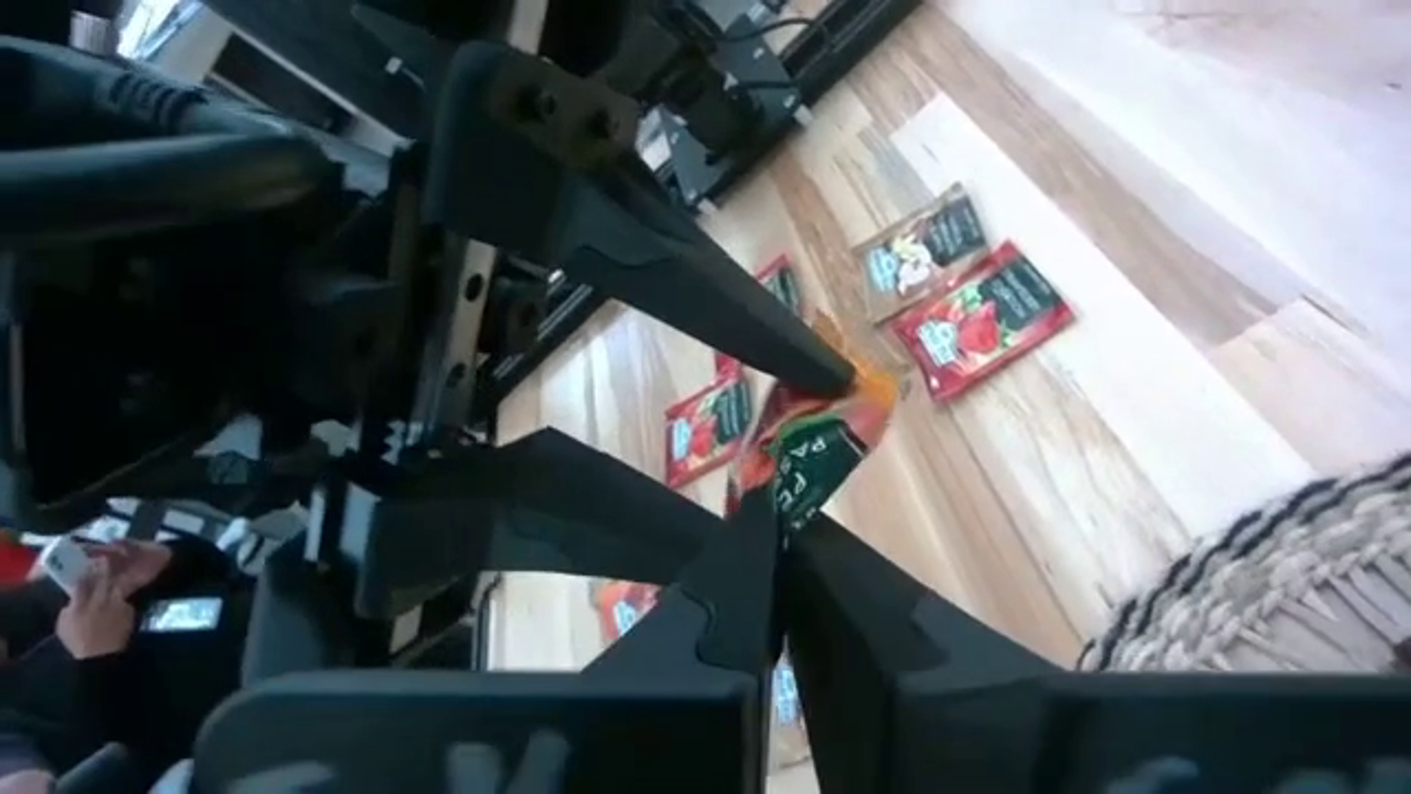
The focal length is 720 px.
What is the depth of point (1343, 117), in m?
0.290
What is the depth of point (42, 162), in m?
0.086
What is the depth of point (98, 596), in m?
1.186
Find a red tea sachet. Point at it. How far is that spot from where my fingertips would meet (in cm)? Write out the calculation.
Where the fingertips would meet: at (777, 523), depth ≈ 10.9 cm
Red tea sachet: at (973, 327), depth ≈ 36.5 cm
Ahead = object depth - fingertip depth = 36.5 - 10.9 = 25.6 cm
Right of the fingertips ≈ 12.5 cm
Down from the fingertips ≈ -5.6 cm
Straight-line distance = √(ahead² + right² + down²) = √(25.6² + 12.5² + (-5.6)²) = 29.0 cm
